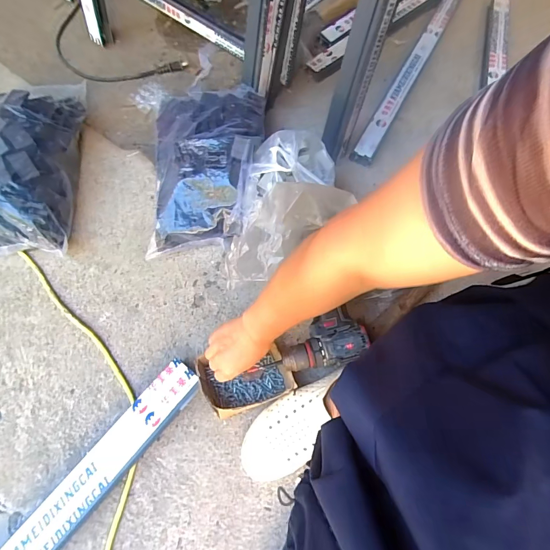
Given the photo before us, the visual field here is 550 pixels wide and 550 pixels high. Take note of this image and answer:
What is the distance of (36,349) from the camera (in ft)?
2.049

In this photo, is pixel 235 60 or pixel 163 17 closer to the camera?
pixel 235 60

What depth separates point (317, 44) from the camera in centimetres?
89.2

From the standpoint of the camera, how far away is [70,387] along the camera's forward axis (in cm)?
60.0

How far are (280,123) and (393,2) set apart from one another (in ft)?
1.206

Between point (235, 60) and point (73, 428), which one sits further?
point (235, 60)

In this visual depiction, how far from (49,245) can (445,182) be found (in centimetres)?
68.1

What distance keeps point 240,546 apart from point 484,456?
473 millimetres

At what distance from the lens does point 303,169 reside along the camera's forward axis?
0.632 metres

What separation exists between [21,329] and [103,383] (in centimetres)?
19.2

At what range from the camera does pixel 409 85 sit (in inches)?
32.43

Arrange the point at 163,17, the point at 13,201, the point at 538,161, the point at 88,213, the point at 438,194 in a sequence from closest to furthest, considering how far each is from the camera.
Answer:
1. the point at 538,161
2. the point at 438,194
3. the point at 13,201
4. the point at 88,213
5. the point at 163,17

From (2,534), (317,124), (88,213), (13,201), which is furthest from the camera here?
(317,124)

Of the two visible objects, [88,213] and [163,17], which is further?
[163,17]

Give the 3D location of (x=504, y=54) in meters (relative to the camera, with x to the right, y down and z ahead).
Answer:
(0.569, -0.545, 0.864)

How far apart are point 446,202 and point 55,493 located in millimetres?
644

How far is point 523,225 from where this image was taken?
0.589ft

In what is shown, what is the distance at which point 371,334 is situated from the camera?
0.600 m

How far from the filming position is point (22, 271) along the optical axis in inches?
26.85

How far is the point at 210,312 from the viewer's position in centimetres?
64.9

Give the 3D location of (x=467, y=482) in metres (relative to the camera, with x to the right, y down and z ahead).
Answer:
(0.096, 0.104, 0.174)

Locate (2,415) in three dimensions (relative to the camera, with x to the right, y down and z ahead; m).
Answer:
(-0.456, 0.235, 0.584)

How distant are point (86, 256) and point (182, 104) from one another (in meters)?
0.364
